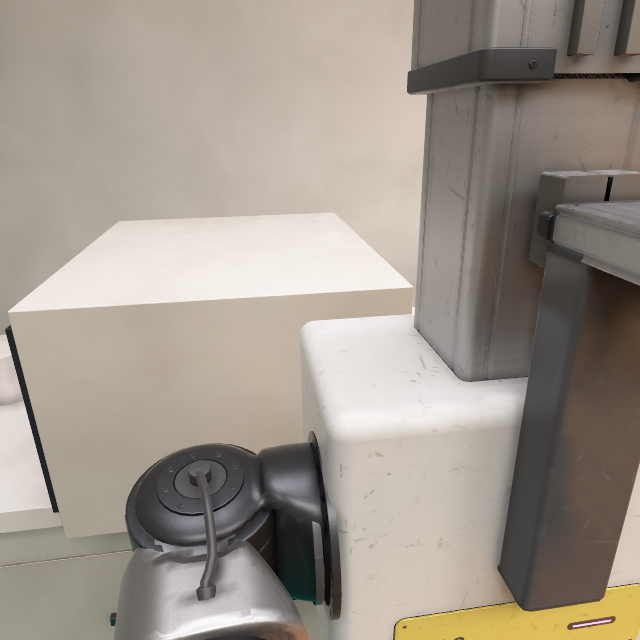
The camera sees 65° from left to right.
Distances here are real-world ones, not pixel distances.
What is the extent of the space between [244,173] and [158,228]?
71.5 centimetres

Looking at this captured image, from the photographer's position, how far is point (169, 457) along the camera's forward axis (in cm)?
37.1

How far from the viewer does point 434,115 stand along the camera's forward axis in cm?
35.7

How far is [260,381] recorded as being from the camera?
32.00 inches

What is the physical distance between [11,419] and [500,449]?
126.4 cm

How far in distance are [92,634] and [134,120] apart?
5.113 ft

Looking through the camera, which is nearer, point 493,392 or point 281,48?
point 493,392

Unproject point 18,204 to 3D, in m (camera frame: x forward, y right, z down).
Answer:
(1.818, -1.091, -0.418)

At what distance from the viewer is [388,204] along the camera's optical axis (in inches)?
79.55

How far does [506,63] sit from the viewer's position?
10.19 inches

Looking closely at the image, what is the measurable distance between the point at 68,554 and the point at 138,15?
63.90 inches

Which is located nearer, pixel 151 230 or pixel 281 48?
pixel 151 230

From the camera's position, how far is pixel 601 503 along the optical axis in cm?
30.3

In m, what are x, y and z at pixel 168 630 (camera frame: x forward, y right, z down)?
(0.265, -0.080, 0.164)

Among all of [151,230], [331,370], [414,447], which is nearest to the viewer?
[414,447]

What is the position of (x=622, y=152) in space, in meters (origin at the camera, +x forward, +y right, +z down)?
(0.298, 0.180, -0.099)

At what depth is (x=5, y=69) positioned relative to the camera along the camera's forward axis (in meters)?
1.665

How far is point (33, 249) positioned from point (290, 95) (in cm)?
111.3

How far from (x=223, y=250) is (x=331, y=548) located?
0.803m

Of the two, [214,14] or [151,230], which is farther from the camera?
[214,14]

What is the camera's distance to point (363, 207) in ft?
6.594

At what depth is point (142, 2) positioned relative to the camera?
1654 mm

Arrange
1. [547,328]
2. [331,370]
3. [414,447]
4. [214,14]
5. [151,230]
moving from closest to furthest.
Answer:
[547,328] < [414,447] < [331,370] < [151,230] < [214,14]
